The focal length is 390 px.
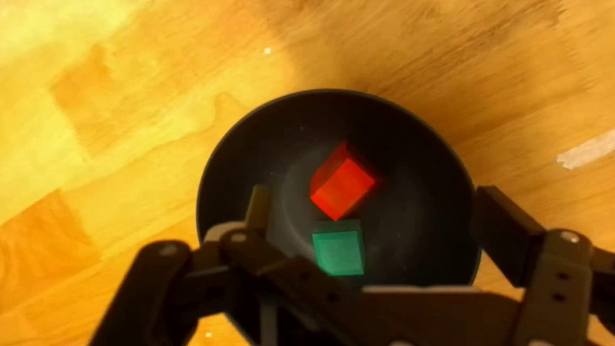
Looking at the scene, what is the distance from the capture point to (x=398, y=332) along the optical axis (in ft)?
0.240

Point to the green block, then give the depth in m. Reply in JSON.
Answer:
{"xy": [339, 252], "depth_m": 0.270}

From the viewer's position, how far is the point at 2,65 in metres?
0.320

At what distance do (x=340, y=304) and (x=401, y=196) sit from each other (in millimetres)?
197

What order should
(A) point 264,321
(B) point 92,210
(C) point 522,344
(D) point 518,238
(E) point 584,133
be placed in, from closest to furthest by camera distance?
(C) point 522,344, (A) point 264,321, (D) point 518,238, (E) point 584,133, (B) point 92,210

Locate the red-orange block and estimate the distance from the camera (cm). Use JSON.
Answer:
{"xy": [342, 189], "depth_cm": 24.4}

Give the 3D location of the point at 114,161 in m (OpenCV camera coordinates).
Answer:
(-0.158, -0.009, 0.321)

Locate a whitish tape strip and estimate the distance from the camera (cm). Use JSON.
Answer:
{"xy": [594, 147], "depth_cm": 24.0}

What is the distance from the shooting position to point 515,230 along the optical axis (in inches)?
5.22

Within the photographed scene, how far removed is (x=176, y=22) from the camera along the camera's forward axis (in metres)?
0.280

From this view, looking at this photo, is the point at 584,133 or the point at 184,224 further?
the point at 184,224

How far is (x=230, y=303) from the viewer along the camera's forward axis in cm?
11.6

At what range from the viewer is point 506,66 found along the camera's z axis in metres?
0.240

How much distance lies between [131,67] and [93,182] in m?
0.106

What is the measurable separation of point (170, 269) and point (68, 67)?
0.921ft

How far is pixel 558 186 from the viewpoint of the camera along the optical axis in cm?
25.0

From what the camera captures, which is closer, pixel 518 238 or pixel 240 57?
pixel 518 238

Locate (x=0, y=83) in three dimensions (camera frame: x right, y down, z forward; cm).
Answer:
(-25.6, -7.5, 32.5)

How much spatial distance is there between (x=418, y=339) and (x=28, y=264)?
16.35 inches

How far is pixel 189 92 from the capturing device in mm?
291
